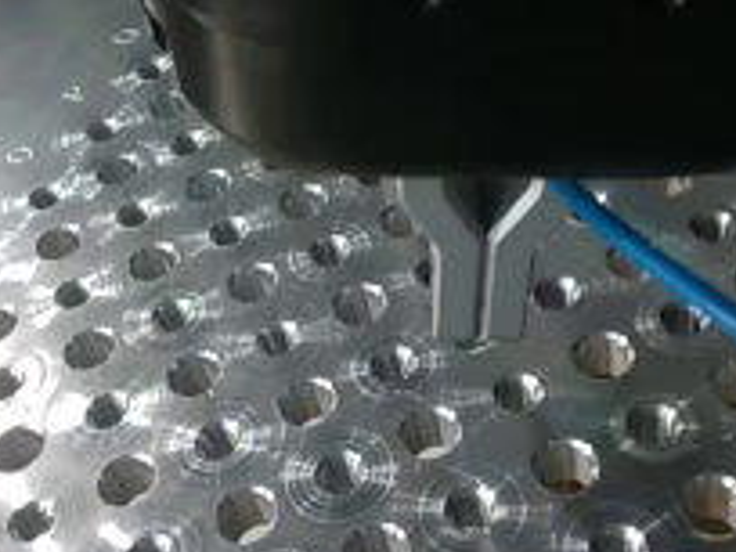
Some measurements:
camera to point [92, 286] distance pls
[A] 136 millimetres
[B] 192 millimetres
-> B
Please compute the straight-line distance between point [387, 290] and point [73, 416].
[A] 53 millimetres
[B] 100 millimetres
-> A
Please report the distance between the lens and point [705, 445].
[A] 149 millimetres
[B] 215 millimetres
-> A
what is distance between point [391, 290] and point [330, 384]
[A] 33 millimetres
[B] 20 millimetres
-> B
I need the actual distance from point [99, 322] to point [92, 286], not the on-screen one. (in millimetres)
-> 9 millimetres
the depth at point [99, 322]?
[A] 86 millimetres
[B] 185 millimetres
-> B
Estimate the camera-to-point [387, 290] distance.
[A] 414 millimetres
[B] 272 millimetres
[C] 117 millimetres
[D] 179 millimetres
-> D
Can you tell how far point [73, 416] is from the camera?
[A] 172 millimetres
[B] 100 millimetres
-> A
